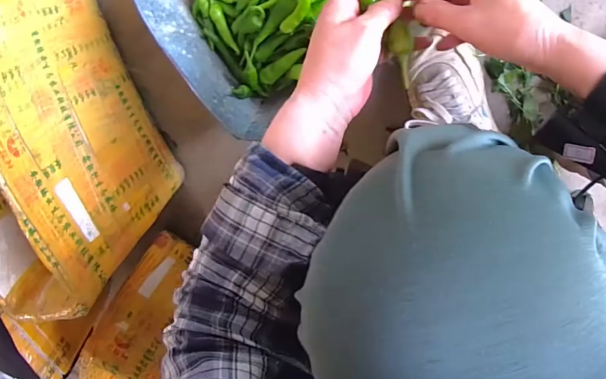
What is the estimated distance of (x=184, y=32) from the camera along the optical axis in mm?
470

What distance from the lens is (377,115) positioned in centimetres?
50.7

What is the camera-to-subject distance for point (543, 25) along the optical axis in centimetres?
22.3

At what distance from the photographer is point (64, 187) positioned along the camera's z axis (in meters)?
0.458

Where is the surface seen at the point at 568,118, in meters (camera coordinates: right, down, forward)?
(0.185, -0.050, 0.247)

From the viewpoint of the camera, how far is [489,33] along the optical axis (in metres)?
0.247

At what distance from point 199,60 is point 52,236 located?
26.9 cm

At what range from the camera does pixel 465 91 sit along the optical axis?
430mm

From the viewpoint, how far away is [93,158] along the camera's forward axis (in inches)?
19.69

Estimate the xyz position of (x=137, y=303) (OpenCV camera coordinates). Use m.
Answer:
(-0.267, 0.176, 0.602)

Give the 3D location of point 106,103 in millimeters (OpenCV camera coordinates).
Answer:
(-284, -114, 533)

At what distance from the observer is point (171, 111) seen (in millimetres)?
631

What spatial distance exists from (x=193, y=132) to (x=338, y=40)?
41.4 centimetres

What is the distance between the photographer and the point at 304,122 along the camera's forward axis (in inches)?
11.71

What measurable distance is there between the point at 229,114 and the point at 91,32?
272 millimetres
